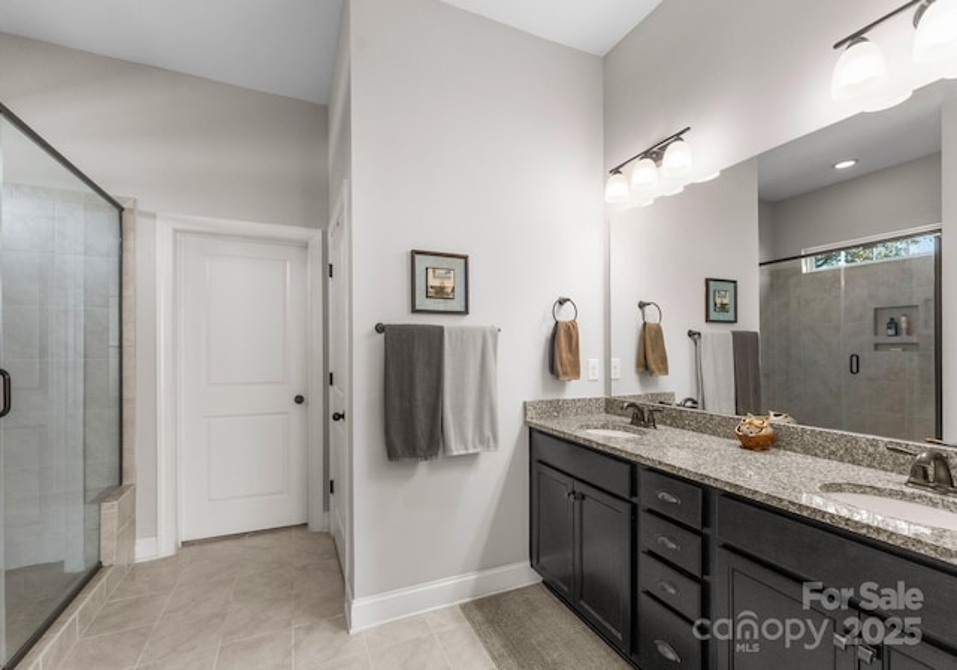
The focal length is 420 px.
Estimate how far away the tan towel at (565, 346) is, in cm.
236.7
